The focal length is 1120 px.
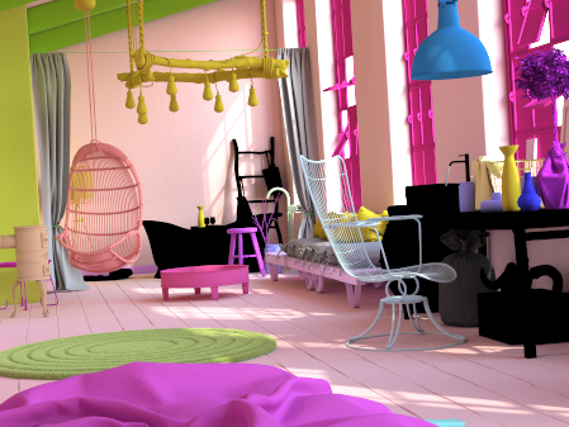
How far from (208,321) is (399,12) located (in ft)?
12.1

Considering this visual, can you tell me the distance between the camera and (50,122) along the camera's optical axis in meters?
12.9

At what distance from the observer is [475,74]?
7.50 meters

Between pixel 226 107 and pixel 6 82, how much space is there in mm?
4312

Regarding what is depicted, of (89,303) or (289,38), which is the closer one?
(89,303)

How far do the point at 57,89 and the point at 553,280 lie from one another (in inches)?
295

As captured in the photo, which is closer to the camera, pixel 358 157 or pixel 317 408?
pixel 317 408

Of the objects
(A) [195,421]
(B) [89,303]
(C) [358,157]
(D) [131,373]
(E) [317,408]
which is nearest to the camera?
(A) [195,421]

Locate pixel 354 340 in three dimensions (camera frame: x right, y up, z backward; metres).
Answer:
(0.46, -0.83, -7.40)

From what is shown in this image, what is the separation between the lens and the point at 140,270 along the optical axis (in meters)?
15.1

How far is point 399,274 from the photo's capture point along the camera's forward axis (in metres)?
7.37

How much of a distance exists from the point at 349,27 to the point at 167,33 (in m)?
3.38

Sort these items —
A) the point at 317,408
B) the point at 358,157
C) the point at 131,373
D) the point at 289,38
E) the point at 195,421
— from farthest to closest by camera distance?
the point at 289,38 → the point at 358,157 → the point at 131,373 → the point at 317,408 → the point at 195,421

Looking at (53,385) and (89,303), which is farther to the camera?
(89,303)

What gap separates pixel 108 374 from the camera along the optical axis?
137 inches

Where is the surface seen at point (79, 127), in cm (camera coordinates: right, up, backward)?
(-274, 115, -1489)

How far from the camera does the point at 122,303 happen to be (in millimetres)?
10929

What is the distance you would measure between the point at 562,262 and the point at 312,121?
6.56 metres

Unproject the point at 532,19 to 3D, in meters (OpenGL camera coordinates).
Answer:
(1.74, 1.36, -7.96)

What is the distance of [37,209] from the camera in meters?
11.6

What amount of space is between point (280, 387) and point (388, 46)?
7872 mm

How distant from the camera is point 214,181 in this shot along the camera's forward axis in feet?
50.1

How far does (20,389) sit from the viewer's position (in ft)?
20.3
